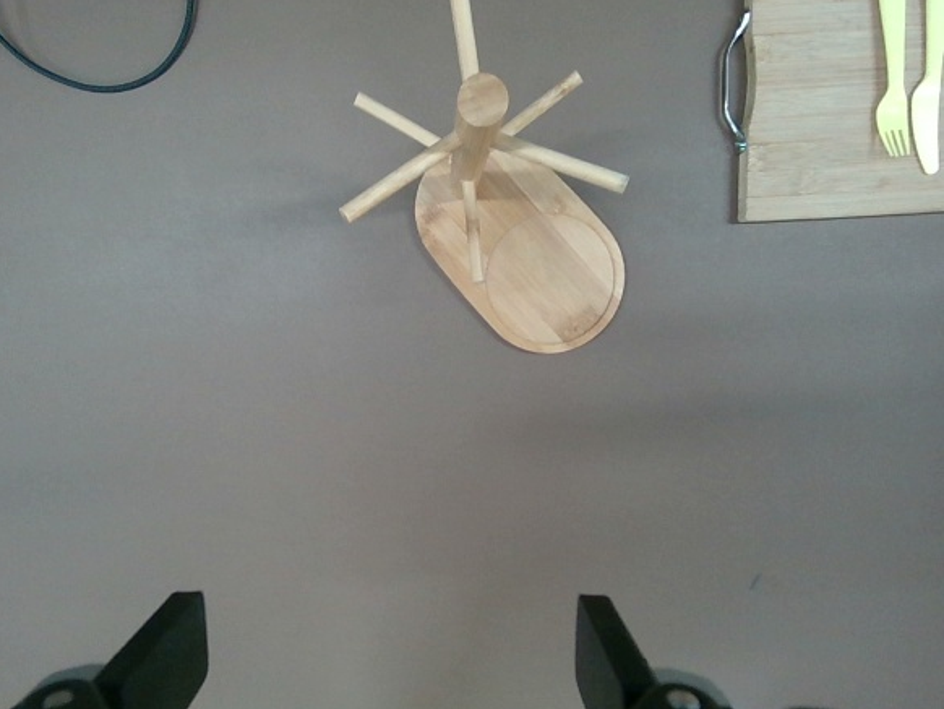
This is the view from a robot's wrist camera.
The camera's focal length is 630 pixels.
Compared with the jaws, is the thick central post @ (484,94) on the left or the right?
right

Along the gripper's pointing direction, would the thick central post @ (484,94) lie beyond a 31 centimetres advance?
no

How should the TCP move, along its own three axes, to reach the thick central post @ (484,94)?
3.5 centimetres to the right / 18.9 centimetres up / 14.5 centimetres forward

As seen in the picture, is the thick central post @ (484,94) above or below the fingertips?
above

